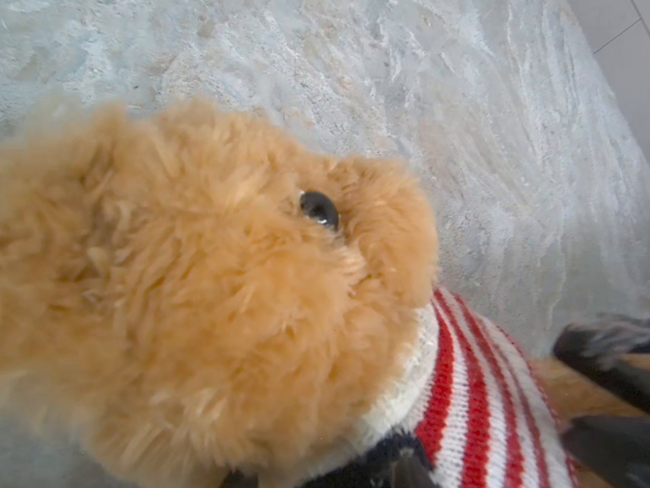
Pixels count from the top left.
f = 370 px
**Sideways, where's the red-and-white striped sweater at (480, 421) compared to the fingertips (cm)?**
right by 4.6 centimeters

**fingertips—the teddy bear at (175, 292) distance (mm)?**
about 57 millimeters

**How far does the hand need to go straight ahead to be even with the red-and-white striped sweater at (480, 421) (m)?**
about 0.014 meters

